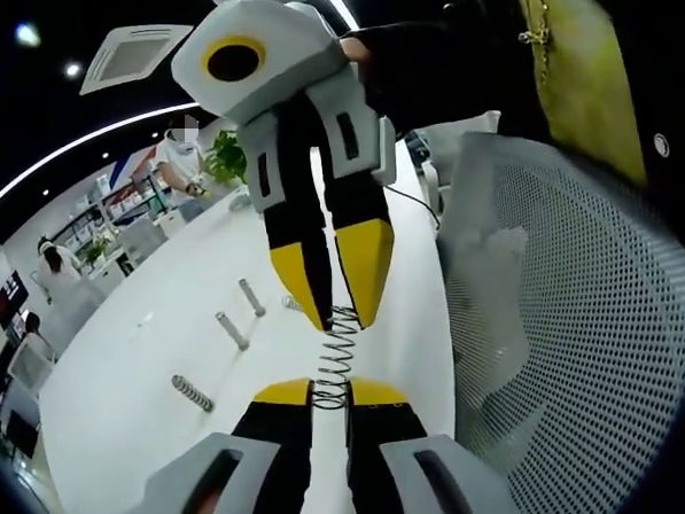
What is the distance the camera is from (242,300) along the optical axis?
36.3 centimetres

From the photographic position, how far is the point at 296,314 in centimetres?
30.0

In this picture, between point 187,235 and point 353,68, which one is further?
point 187,235

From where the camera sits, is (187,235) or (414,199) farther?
(187,235)

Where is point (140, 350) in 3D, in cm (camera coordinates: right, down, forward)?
(-37.8, 17.2, 31.1)

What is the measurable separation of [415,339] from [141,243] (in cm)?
269.6

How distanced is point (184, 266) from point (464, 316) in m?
0.693

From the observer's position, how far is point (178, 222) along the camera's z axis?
2.689 m

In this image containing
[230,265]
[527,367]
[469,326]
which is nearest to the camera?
[527,367]

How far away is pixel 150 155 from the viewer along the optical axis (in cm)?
374.8

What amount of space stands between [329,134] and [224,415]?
263mm

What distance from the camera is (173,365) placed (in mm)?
266

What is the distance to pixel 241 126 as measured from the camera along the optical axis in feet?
0.413

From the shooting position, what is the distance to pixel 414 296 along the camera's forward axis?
271mm

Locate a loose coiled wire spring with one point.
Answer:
(335, 355)

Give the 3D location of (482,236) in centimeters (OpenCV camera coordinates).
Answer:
(16.2, -2.5, 24.7)

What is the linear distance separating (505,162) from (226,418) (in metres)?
0.400

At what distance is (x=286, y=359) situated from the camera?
0.241m
